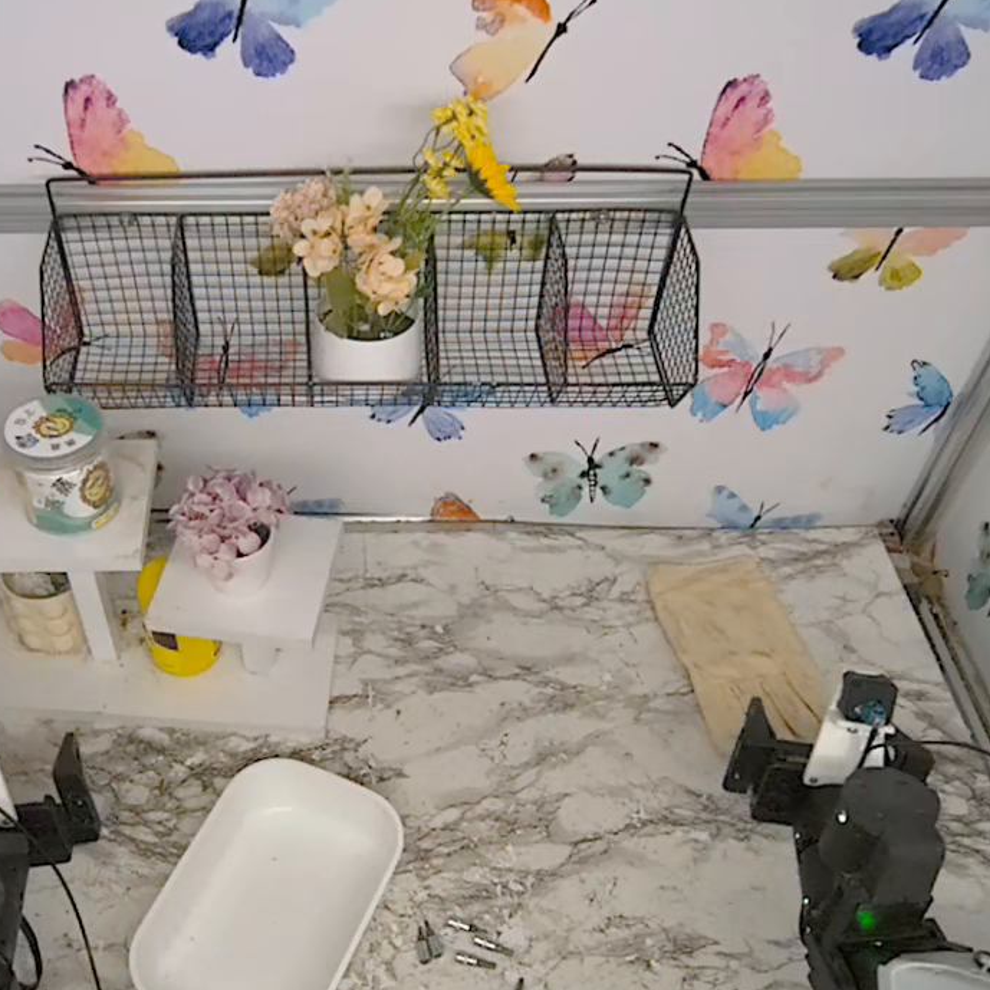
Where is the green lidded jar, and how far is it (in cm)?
(66, 483), 86.5 cm
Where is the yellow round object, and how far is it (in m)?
(186, 658), 1.059 m
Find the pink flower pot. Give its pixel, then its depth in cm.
(226, 519), 88.3 cm
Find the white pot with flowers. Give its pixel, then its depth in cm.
(364, 246), 82.7 cm
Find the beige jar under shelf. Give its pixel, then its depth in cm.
(43, 615), 105.9 cm
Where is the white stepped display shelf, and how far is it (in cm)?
(111, 621), 104.6 cm
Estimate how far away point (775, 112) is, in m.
0.92
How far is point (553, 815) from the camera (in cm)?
100.9
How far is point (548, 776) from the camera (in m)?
1.03
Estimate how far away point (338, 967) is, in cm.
84.5
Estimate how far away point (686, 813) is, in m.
1.01
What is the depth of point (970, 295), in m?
1.03
